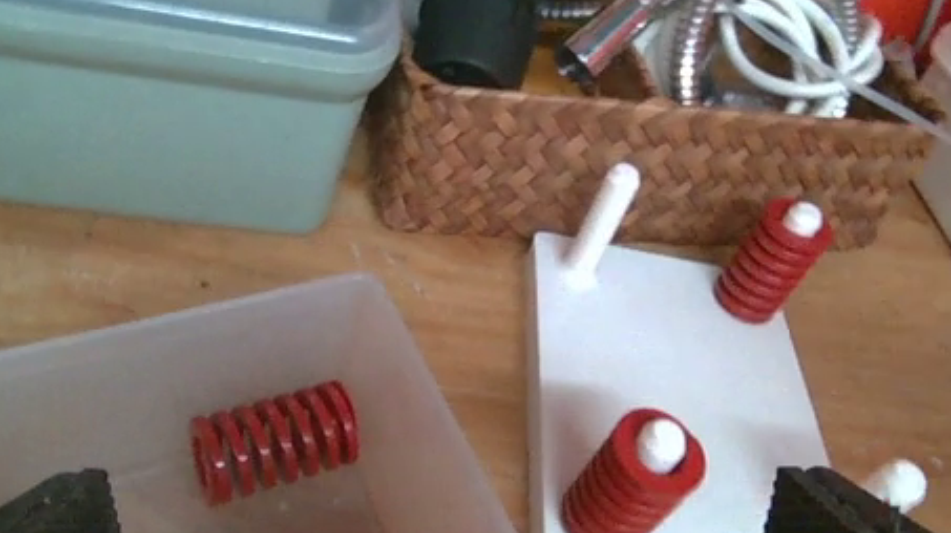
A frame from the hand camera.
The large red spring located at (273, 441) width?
about 2.9 cm
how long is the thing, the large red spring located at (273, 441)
about 5.2 cm
